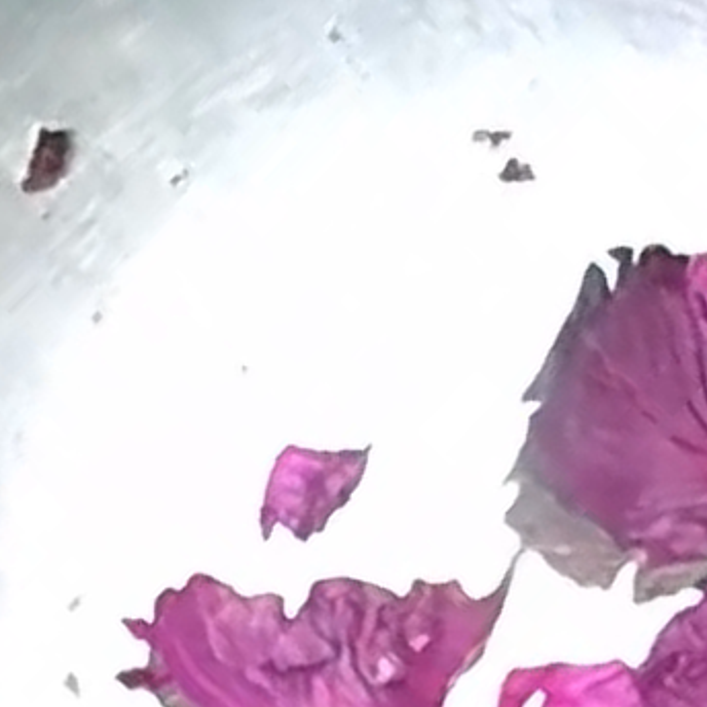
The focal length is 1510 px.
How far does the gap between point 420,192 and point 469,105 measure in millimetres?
45

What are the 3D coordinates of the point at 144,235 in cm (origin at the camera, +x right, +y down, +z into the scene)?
(-8.5, -4.8, 61.9)

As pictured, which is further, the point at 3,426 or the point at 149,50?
the point at 149,50

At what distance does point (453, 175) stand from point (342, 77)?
65 millimetres

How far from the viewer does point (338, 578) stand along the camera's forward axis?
548 millimetres

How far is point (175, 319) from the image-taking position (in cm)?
60.5

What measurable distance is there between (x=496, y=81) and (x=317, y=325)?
5.35 inches

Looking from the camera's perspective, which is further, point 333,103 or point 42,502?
point 333,103

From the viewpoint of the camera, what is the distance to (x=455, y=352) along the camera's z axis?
0.60m

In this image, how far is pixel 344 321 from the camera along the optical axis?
0.61 m

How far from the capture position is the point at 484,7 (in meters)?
0.67

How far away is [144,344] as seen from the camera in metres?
0.60

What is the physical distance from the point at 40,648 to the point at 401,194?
0.774 feet

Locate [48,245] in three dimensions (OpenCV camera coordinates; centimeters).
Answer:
(-12.4, -4.4, 61.8)

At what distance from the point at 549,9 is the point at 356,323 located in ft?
0.55

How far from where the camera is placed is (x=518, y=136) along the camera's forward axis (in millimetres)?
642

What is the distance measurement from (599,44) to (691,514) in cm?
21.6

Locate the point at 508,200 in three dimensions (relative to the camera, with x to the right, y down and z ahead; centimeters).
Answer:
(6.3, -6.2, 62.9)

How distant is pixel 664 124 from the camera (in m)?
0.64

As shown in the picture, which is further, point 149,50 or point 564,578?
point 149,50

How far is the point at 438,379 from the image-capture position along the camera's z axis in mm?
597
